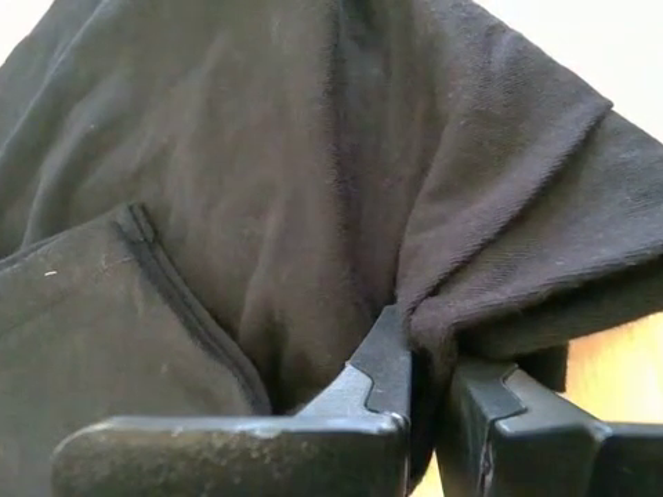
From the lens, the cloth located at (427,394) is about 8.5 cm away.
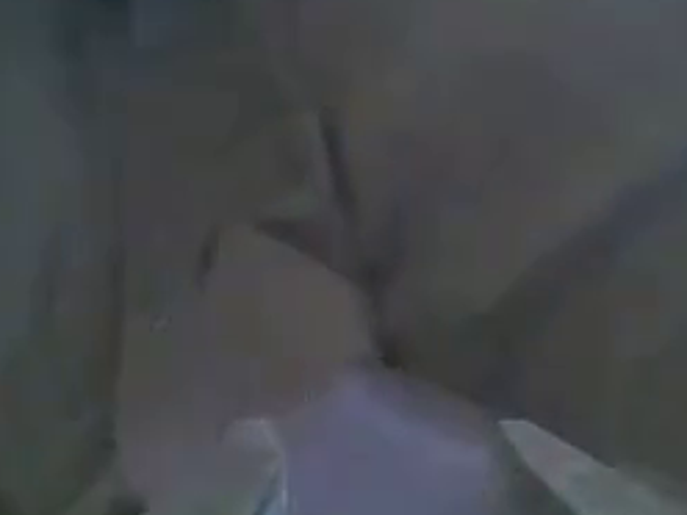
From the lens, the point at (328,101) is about 24.4 cm away.
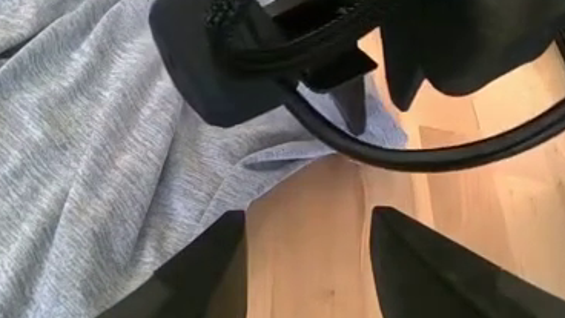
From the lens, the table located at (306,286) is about 25.4 cm away.
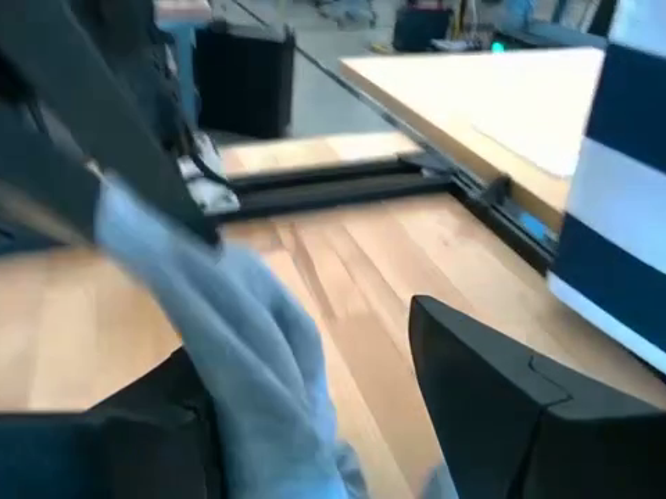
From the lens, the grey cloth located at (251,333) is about 8.0 cm away.
